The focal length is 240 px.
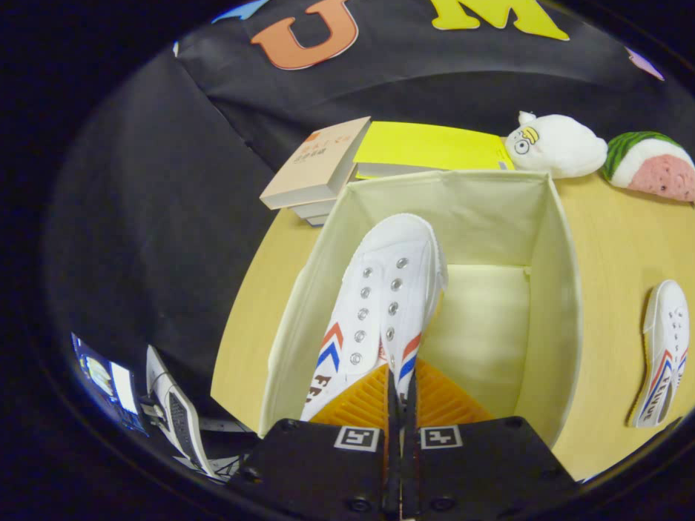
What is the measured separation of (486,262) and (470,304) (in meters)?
0.06

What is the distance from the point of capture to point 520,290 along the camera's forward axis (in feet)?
0.68

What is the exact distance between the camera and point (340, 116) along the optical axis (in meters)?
0.59

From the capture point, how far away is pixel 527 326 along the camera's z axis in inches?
7.10

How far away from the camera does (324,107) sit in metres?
0.57

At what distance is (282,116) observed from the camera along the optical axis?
2.029 feet

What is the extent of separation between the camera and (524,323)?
0.602ft

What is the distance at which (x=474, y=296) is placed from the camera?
0.749 ft

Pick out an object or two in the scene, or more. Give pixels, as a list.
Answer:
- white shoe (380, 303)
- bench (624, 244)
- open storage box (558, 288)

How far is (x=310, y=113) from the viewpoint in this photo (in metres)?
0.59

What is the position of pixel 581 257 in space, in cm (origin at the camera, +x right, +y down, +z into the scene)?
(27.5, -0.6, 18.3)

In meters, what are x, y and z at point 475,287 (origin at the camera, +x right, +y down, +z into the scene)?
(0.140, 0.034, 0.234)

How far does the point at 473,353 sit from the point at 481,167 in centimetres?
31.0
